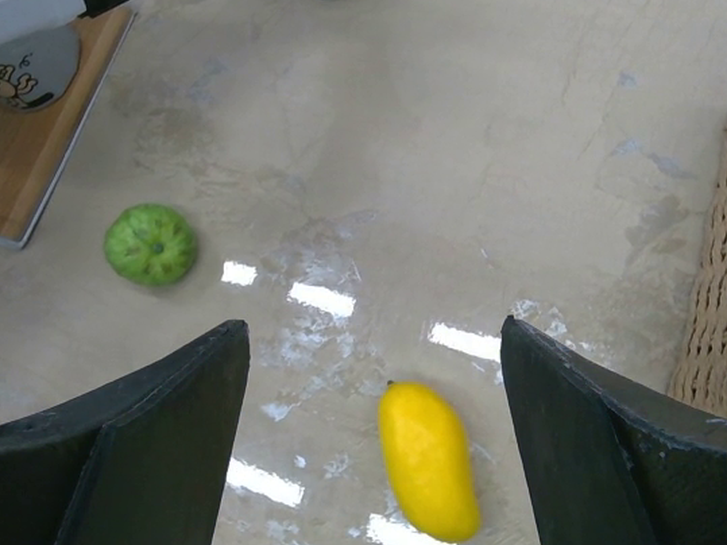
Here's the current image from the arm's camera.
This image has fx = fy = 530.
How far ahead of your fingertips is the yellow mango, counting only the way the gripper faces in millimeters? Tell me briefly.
Approximately 70mm.

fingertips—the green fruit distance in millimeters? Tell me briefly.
About 361mm straight-line.

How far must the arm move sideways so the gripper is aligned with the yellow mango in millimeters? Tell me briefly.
For the yellow mango: 34mm right.

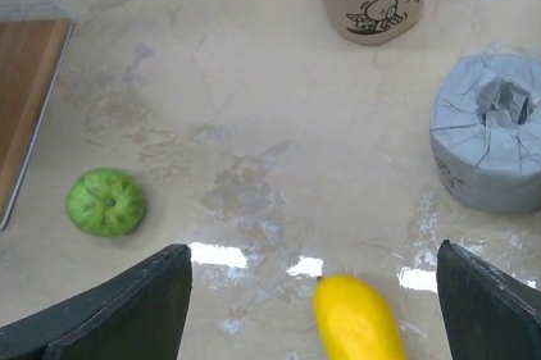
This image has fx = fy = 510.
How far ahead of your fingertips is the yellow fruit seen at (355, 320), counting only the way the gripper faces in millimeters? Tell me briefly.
Approximately 101mm.

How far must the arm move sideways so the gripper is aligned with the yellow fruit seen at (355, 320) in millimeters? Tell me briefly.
For the yellow fruit seen at (355, 320): 33mm right.

